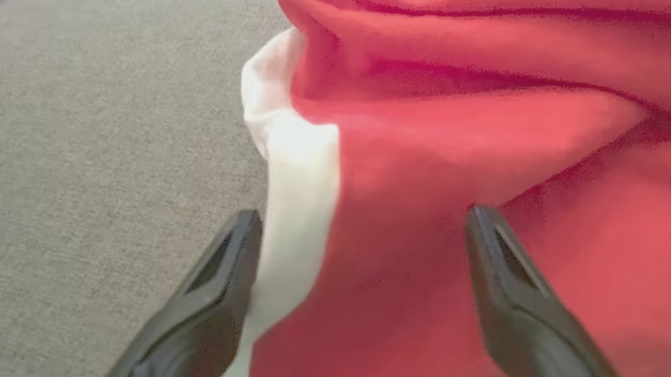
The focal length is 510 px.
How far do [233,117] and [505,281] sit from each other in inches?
5.58

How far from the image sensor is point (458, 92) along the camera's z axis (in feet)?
0.519

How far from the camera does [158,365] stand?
0.242 ft

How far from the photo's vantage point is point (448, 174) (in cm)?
11.3

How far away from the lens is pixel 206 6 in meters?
0.266

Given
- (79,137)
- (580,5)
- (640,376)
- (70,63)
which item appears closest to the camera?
(640,376)

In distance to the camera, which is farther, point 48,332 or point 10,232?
point 10,232

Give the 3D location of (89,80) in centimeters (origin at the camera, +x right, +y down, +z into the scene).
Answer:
(-11.5, -5.1, 23.9)

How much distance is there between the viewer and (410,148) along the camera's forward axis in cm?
11.0

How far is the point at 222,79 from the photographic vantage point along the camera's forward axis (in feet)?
0.715

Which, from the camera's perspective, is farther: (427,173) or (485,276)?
(427,173)

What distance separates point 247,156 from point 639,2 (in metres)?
0.131

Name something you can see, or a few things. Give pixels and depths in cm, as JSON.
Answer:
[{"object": "shorts", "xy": [621, 111], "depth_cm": 13.5}]

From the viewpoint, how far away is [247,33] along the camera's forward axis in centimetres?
24.0

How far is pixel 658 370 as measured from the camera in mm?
104

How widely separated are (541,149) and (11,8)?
0.337 metres

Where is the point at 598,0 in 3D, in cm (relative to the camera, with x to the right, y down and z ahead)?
(7.4, -5.3, 13.7)
